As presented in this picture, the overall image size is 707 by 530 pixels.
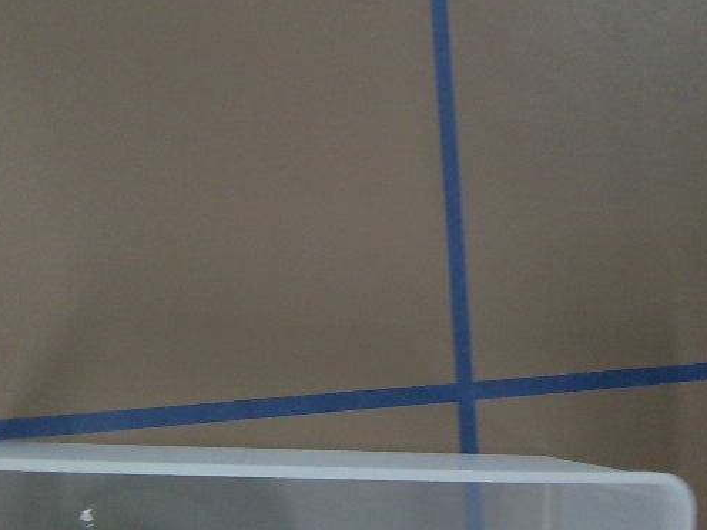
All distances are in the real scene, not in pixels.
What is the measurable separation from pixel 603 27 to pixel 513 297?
0.164 meters

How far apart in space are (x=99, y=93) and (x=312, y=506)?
22.6 cm

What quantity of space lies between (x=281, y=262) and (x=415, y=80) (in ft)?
0.398

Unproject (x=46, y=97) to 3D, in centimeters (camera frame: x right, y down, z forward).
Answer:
(-14.9, -8.2, 32.0)

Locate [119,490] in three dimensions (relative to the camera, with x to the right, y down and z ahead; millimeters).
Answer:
(-108, 104, 306)

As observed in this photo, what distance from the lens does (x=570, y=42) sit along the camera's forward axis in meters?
0.370

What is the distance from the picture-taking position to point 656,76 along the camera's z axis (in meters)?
0.376

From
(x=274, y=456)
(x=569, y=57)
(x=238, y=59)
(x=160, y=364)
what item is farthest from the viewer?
(x=569, y=57)

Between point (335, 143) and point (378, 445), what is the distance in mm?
154

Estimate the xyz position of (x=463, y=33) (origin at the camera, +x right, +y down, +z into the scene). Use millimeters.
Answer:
(60, -126, 360)

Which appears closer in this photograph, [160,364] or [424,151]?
[160,364]

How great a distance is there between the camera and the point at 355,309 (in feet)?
1.094

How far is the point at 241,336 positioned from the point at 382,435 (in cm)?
8.5

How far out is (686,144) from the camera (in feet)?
1.229

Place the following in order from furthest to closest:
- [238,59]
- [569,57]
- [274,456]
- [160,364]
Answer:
1. [569,57]
2. [238,59]
3. [160,364]
4. [274,456]

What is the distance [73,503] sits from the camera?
303 millimetres

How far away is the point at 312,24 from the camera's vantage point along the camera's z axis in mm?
346

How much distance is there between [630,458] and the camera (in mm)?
350

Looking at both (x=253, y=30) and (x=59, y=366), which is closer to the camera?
(x=59, y=366)

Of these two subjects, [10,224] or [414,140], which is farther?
[414,140]

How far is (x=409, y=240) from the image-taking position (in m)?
0.342

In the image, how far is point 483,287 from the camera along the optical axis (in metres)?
0.346

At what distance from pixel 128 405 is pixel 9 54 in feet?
0.589
